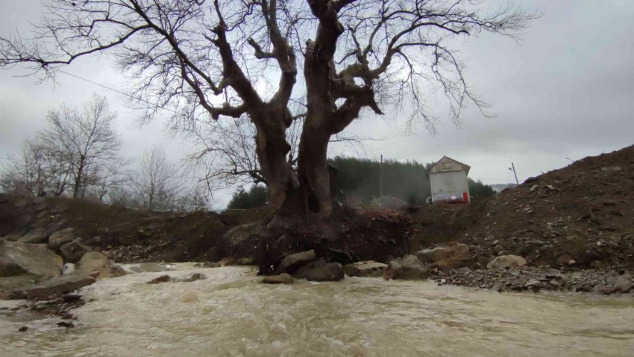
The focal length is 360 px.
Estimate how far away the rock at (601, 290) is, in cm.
455.9
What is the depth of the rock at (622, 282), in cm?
444.1
